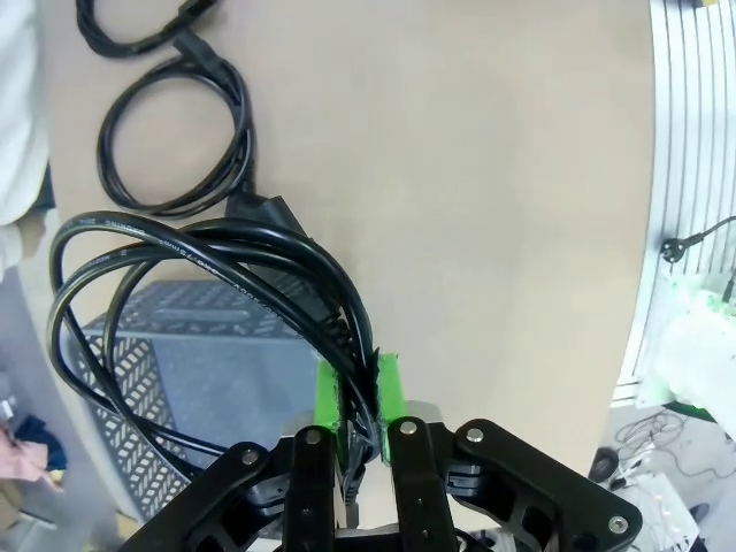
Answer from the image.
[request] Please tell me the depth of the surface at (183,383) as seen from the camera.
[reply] 16.4 inches
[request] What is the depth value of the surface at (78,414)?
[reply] 65.7 inches
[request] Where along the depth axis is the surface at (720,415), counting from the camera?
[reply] 16.2 inches
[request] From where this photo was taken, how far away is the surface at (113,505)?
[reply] 76.1 inches
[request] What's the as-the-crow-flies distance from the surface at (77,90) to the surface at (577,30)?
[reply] 18.4 inches
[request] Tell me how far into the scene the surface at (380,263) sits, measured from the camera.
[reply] 14.4 inches
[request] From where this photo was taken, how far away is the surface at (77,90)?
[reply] 12.0 inches
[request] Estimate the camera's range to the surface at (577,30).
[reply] 11.1 inches
